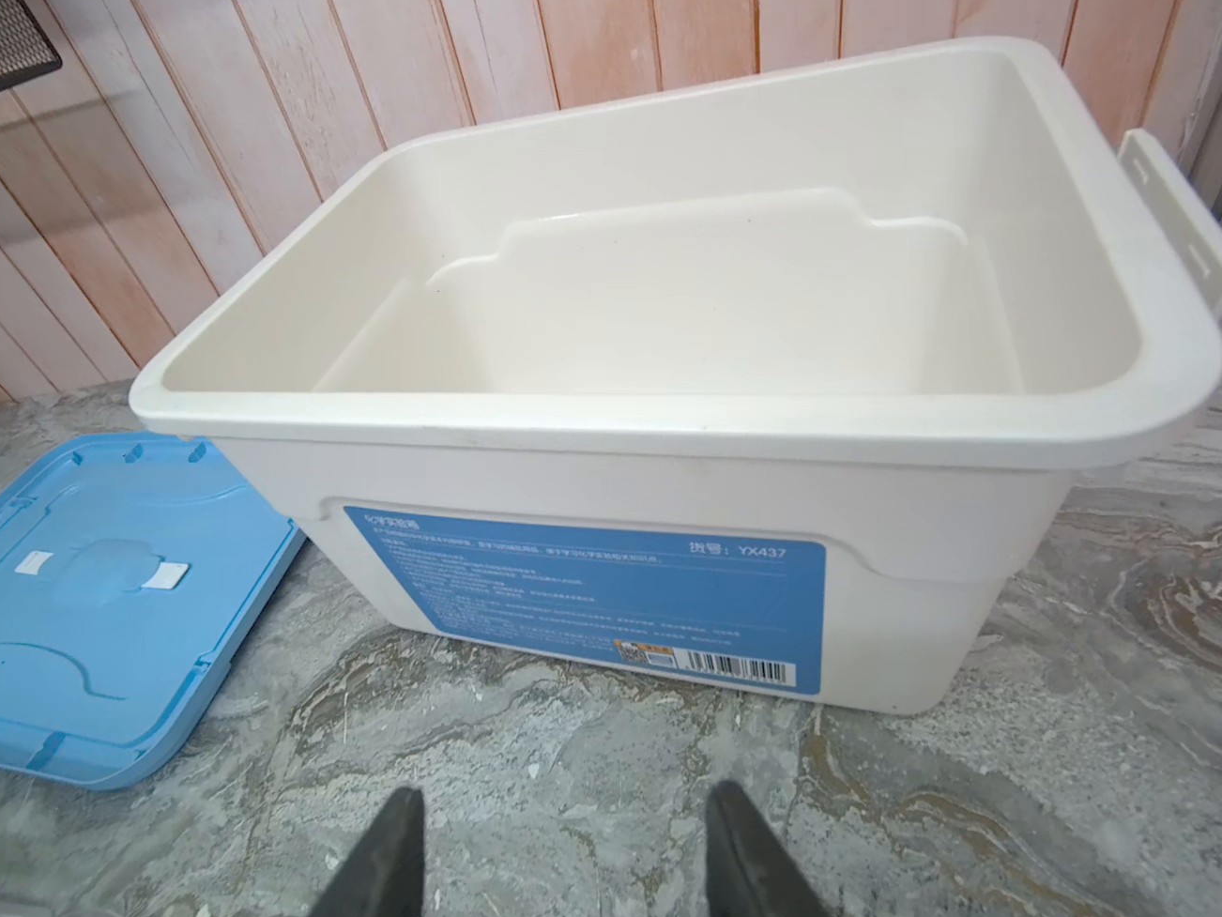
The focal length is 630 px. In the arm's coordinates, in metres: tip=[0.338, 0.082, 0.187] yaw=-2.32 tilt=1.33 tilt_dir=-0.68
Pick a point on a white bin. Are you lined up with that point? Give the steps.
White bin: at (679, 425)
Spot straight below the gripper: below the image
Error right in the image ≈ 0.031 m
Error up in the image ≈ 0.082 m
Image right, in the arm's axes = (cos(yaw), sin(yaw)) = (cos(-2.32), sin(-2.32)) = (-0.681, -0.732)
Image up, in the arm's axes = (-sin(yaw), cos(yaw)) = (0.732, -0.681)
Move = error right × image right + error up × image up = 0.031 × (-0.681, -0.732) + 0.082 × (0.732, -0.681) = (0.039, -0.079) m
Goal = tip + move = (0.338, 0.082) + (0.039, -0.079) = (0.377, 0.003) m
Distance to move = √(0.039² + (-0.079)²) = 0.088 m
Lined up (within 0.02 m)? 0.088 ≥ 0.02, so no
